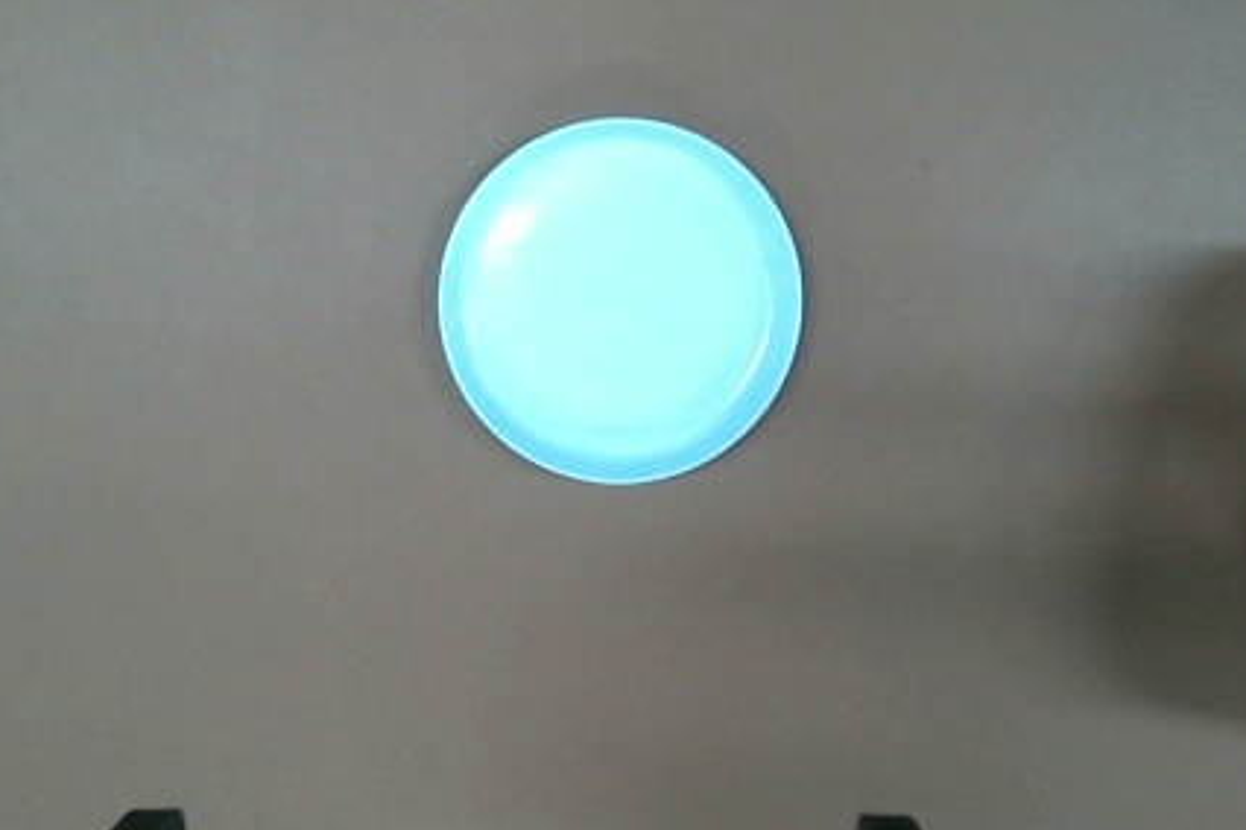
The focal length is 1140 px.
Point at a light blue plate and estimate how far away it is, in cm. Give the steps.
Location: (618, 279)
Opposite edges: (620, 121), (620, 483)
Size in pixels = 483 - 121 = 362 px
Actual size ≈ 18.5 cm
Distance = focal length · actual size / size in pixels = 1140 · 18.5 / 362 = 58.3 cm
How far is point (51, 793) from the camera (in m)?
0.647
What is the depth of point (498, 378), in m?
0.595
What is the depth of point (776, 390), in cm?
58.8
